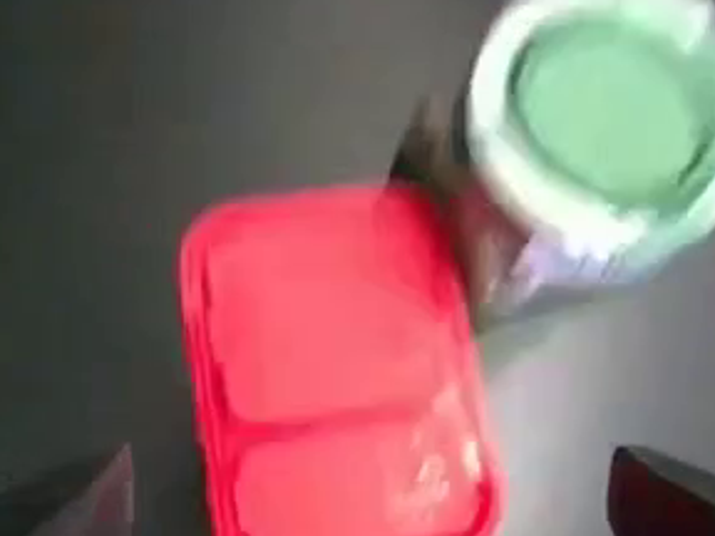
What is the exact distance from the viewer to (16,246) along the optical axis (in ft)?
0.71

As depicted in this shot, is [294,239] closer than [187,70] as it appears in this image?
Yes

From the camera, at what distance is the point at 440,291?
0.14 m

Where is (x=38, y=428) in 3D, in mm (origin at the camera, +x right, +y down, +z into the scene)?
(-84, 42, 203)

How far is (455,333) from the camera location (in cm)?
13.9

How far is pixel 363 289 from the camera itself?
0.451 ft

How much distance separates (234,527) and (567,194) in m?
0.07

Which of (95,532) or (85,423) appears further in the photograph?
(85,423)

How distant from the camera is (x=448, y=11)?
0.25m

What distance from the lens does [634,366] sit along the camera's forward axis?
0.23 metres

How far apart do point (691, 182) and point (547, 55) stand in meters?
0.03

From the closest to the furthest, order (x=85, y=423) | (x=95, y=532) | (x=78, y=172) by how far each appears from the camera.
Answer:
(x=95, y=532) → (x=85, y=423) → (x=78, y=172)

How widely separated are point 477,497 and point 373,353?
0.03m

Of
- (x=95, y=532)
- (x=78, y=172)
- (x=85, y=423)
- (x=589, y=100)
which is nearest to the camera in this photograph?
(x=95, y=532)

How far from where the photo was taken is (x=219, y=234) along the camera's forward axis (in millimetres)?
139

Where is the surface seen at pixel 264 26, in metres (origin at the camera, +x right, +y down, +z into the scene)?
(-0.028, -0.071, 0.246)

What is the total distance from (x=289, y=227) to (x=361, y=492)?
4.7 cm

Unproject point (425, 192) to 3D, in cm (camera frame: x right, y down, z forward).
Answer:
(1.2, -1.3, 14.7)

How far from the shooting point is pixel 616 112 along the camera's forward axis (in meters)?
0.12

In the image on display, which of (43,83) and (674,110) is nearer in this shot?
(674,110)

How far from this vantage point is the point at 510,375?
0.730ft
